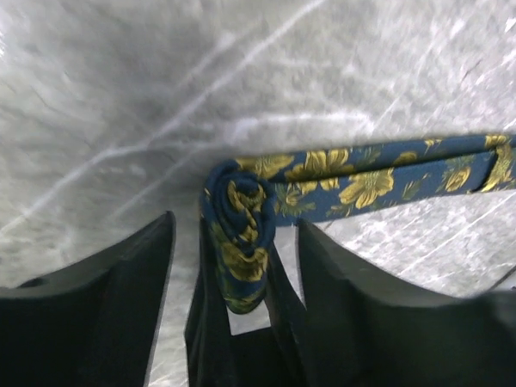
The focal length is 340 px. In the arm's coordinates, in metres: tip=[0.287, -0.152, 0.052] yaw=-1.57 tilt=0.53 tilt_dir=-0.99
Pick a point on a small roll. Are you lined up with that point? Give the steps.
Small roll: pixel (241, 236)
Going straight down, the gripper lands at: (234, 222)
Gap right in the picture ≈ 0.000 m
Gap up in the picture ≈ -0.003 m
Picture right, in the arm's axes = (cos(yaw), sin(yaw)) = (cos(-1.57), sin(-1.57)) = (0.001, -1.000)
Picture up, in the arm's axes = (-sin(yaw), cos(yaw)) = (1.000, 0.001)
Move = gap right × picture right + gap up × picture up = 0.000 × (0.001, -1.000) + (-0.003) × (1.000, 0.001) = (-0.003, 0.000) m
Target = tip + move = (0.287, -0.152) + (-0.003, 0.000) = (0.284, -0.152) m
Distance to move = √((-0.003)² + 0.000²) = 0.003 m
Lined up (within 0.02 m)? 0.003 < 0.02, so yes
